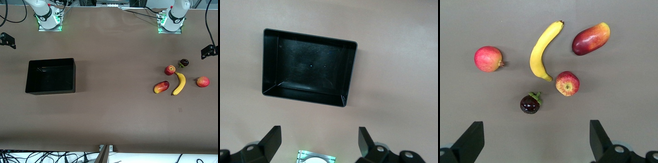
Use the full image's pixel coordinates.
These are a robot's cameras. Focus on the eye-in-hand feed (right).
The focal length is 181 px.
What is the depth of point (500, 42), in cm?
56.1
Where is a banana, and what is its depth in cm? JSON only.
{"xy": [540, 52], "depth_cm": 52.8}
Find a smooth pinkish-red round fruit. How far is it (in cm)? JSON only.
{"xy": [488, 58], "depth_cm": 50.5}
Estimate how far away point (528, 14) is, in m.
0.54
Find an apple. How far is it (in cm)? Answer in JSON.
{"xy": [567, 83], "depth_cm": 51.7}
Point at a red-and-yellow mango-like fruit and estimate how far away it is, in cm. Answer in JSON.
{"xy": [591, 38], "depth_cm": 49.3}
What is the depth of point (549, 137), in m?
0.62
